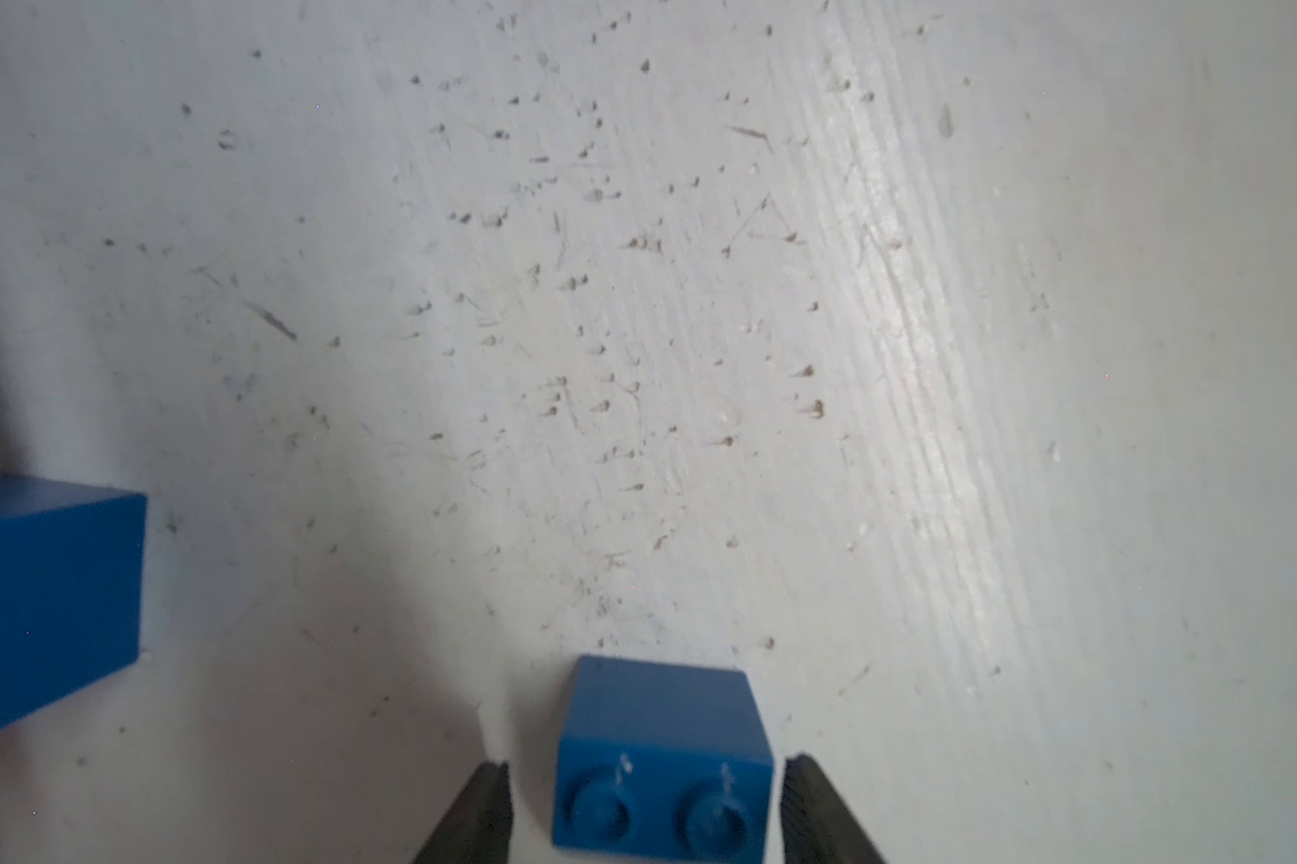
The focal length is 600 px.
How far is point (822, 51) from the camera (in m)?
0.11
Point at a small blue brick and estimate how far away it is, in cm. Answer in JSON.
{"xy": [663, 774], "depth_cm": 8.6}
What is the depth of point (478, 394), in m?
0.11
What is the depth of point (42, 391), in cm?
11.5
